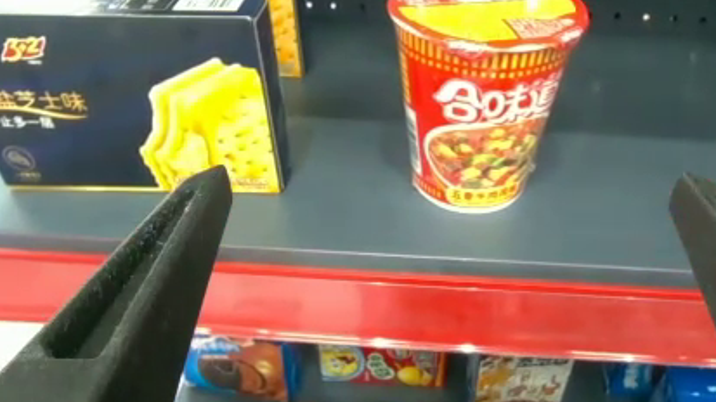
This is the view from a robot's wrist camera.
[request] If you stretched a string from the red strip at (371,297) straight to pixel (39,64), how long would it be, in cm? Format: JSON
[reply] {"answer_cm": 19.7}
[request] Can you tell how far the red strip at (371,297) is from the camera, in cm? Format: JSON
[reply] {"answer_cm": 27.5}
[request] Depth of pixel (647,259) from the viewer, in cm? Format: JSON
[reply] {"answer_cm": 26.7}
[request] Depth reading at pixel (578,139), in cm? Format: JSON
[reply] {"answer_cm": 34.5}
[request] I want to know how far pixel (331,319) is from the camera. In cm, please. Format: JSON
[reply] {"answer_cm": 28.4}
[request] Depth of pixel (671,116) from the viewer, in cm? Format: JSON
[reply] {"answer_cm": 36.1}
